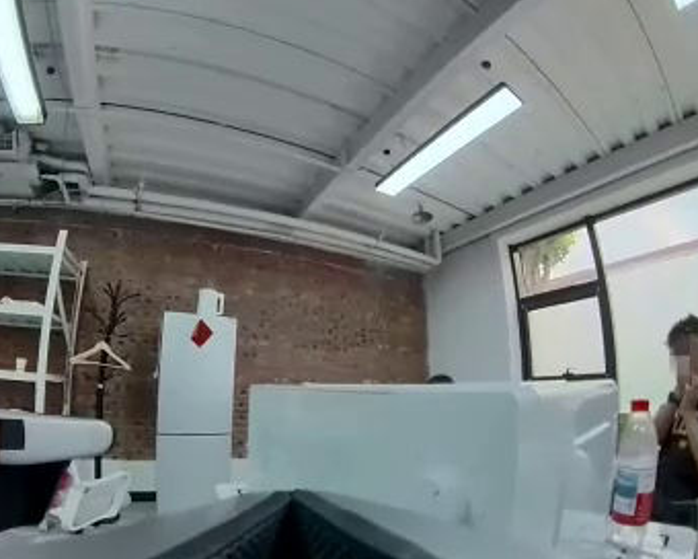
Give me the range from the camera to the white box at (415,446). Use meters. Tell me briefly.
Estimated at 0.19 meters.

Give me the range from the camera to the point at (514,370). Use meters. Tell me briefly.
Depth: 2.89 meters.

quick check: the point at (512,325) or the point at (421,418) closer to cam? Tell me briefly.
The point at (421,418) is closer to the camera.

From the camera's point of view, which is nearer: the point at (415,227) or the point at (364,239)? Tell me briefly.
The point at (364,239) is in front.

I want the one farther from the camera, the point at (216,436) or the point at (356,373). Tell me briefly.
The farther one is the point at (356,373).

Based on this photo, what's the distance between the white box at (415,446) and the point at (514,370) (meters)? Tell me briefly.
approx 3.24 meters

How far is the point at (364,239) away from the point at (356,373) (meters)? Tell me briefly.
Around 1.37 meters.

